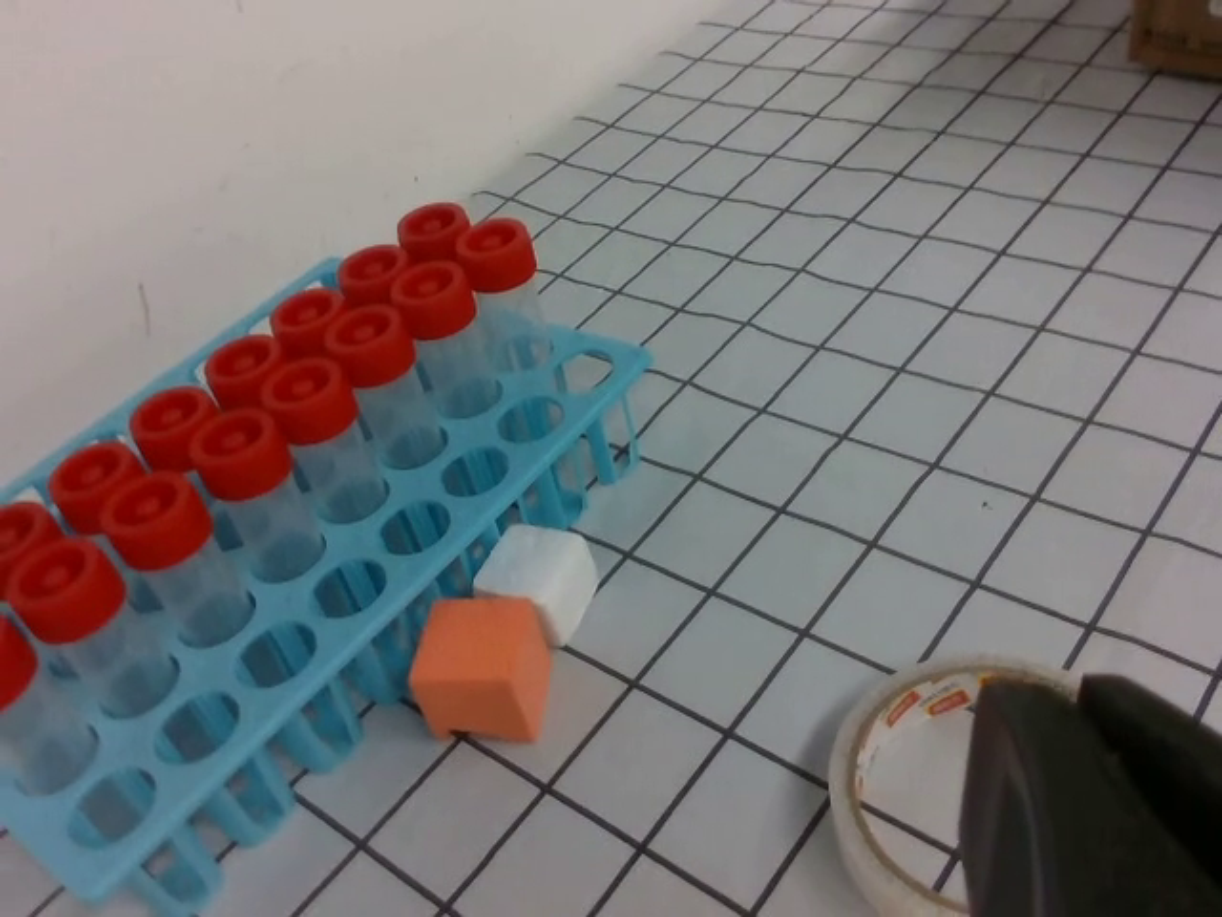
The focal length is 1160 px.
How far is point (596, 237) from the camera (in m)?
0.67
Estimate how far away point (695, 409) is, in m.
0.52
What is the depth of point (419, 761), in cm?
39.9
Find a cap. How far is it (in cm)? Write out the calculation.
Position in the image: (239, 449)
Endpoints: (201, 478), (279, 433)
Span in the image = sqrt((279 - 201)**2 + (478 - 433)**2) = 90 px
Physical span ~ 2.7 cm
Depth = focal length * physical span / span in the image = 1160 * 2.7 / 90 = 34.8 cm
